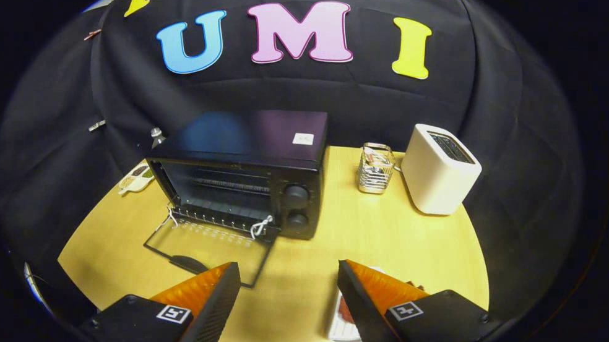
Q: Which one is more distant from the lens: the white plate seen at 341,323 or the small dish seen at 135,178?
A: That would be the small dish.
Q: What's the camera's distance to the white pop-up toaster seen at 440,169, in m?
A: Looks like 0.342 m.
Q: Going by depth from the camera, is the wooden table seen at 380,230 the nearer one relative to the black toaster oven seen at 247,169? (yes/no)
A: no
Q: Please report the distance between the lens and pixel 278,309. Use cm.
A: 25.0 cm.
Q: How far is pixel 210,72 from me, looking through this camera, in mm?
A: 629 mm, roughly.
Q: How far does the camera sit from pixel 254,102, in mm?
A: Pixel 254,102 sits about 715 mm away.
